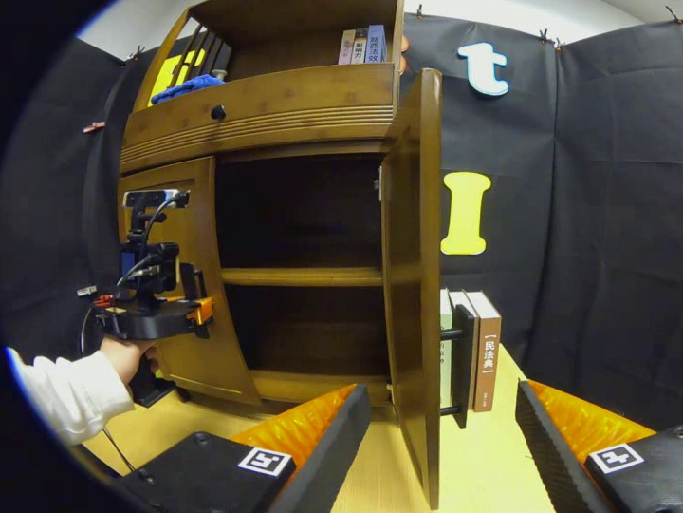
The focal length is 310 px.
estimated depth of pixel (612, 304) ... 26 inches
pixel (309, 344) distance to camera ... 31 inches
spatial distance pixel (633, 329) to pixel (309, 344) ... 38 inches
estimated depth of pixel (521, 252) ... 38 inches
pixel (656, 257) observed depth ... 20 inches
